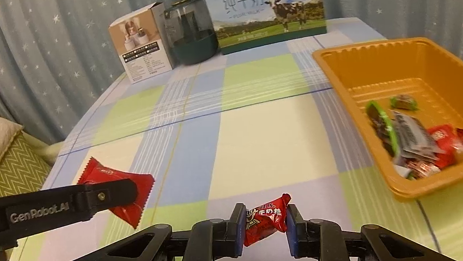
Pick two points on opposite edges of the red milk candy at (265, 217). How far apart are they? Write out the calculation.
True size ~ 1.8 cm
Opposite edges: (261, 205), (272, 234)
Apparent size = sqrt((272 - 261)**2 + (234 - 205)**2) = 31 px
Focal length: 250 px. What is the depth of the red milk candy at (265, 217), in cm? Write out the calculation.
Depth = focal length * true size / apparent size = 250 * 1.8 / 31 = 14.5 cm
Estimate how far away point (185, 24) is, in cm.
53.9
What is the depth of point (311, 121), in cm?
34.0
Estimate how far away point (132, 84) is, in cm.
62.4
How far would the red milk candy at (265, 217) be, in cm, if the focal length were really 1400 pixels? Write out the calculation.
Depth = focal length * true size / apparent size = 1400 * 1.8 / 31 = 81.3 cm
